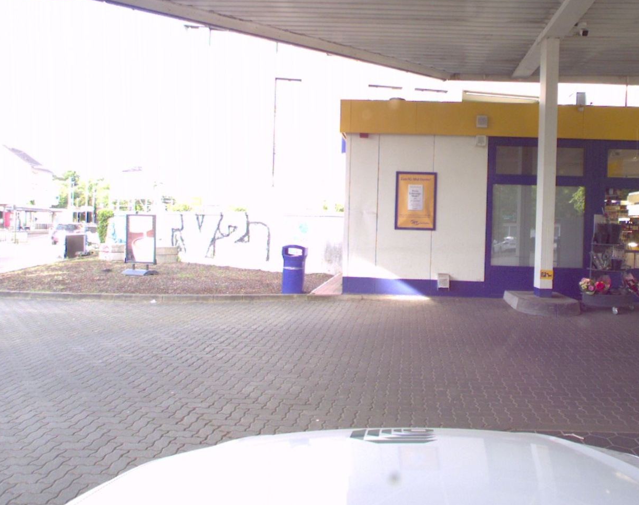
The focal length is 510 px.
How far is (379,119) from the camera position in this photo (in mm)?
9156

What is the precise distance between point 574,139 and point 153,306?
8.14 metres

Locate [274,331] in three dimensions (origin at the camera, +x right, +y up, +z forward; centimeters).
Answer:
(-57, -106, 713)

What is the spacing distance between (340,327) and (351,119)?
13.2ft

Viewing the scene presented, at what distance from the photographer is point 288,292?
32.2ft

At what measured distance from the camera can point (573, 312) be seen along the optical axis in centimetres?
745

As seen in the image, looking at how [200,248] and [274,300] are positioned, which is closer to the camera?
[274,300]

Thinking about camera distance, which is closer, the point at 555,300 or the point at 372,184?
the point at 555,300

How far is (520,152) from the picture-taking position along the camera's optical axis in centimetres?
896

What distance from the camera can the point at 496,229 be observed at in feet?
29.6

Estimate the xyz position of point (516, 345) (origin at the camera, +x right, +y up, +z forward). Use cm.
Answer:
(245, -113, 606)

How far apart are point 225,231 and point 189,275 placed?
431 cm

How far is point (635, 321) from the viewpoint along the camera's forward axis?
6986mm

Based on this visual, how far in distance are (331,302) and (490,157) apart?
3876 mm

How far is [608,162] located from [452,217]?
3863 millimetres

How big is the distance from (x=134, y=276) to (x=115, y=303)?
134 inches

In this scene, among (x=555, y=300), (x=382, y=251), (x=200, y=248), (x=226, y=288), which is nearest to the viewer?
(x=555, y=300)

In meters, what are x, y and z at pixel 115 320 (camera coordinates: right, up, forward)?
(-3.11, -1.03, 8.52)

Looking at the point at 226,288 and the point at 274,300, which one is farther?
the point at 226,288

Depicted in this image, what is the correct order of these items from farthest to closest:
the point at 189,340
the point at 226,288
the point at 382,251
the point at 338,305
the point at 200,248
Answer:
1. the point at 200,248
2. the point at 226,288
3. the point at 382,251
4. the point at 338,305
5. the point at 189,340

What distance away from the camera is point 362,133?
362 inches

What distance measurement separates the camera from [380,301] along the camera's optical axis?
8.98 metres

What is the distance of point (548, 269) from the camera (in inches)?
313
